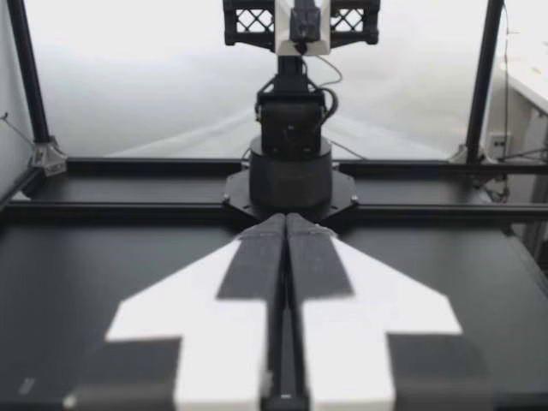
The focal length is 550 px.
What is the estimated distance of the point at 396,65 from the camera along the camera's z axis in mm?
936

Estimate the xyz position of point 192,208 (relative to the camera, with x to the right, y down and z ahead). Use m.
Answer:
(-0.142, 0.009, 0.785)

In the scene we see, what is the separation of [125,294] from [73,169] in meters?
0.389

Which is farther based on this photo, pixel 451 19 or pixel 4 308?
pixel 451 19

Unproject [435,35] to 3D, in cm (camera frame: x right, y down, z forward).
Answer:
(24.0, -27.8, 90.7)

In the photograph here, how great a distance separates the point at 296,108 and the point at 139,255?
0.902 ft

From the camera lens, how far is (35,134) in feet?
3.065

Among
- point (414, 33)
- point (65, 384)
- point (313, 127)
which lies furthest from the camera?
point (414, 33)

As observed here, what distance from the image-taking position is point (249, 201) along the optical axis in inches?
30.93

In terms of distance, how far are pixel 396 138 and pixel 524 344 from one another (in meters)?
0.514

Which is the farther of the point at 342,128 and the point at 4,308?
the point at 342,128

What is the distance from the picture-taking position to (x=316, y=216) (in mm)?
747

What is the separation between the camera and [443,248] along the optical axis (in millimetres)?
715

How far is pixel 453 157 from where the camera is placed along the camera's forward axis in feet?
3.054

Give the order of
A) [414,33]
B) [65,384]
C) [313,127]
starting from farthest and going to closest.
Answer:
[414,33]
[313,127]
[65,384]

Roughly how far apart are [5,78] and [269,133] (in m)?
0.461

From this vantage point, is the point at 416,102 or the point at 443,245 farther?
the point at 416,102

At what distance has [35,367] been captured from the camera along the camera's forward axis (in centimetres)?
53.0

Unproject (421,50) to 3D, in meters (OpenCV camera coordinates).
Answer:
(0.220, -0.256, 0.921)

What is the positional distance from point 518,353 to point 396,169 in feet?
1.419

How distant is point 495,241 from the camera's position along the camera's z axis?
28.69 inches

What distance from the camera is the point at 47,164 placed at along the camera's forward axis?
0.920m

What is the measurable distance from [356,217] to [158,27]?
0.465 m
